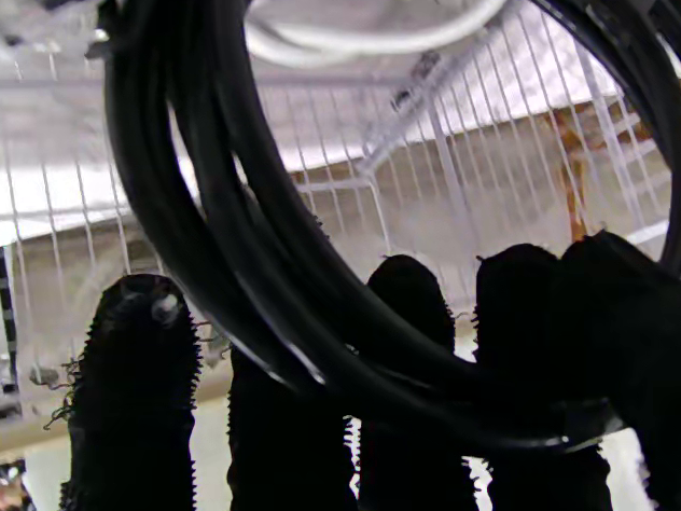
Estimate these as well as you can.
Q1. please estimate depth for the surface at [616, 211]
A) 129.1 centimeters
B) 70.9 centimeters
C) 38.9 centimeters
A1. B

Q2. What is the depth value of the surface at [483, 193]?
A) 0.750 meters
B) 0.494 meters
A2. A

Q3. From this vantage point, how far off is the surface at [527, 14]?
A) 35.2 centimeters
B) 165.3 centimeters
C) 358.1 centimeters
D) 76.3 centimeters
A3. A

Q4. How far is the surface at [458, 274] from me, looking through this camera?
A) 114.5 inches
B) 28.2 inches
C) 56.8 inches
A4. B

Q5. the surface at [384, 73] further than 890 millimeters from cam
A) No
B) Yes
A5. A

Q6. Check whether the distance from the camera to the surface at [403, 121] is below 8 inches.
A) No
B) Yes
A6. A

